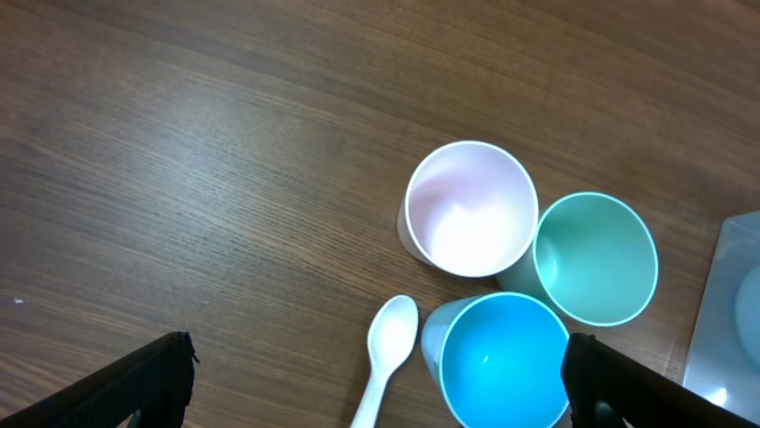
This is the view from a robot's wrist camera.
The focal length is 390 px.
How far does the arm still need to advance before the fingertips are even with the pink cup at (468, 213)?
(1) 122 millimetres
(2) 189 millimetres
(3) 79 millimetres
2
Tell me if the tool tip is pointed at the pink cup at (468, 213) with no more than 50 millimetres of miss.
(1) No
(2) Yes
1
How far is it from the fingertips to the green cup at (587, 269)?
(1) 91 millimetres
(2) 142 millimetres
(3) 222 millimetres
3
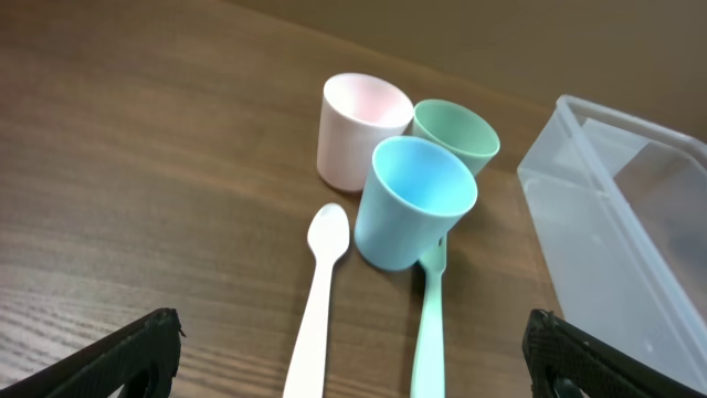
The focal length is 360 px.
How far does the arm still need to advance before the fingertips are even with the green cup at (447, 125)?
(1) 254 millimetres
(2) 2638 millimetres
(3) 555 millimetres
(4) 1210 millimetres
1
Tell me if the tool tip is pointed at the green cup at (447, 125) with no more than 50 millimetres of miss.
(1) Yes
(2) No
2
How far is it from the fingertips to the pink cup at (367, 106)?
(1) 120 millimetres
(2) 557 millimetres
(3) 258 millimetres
3
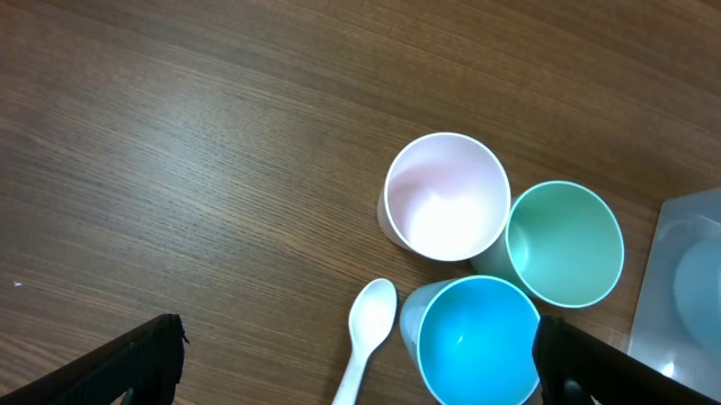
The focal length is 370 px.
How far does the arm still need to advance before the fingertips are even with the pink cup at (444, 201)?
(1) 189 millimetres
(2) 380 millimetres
1
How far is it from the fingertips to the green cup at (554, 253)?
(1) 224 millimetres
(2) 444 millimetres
1
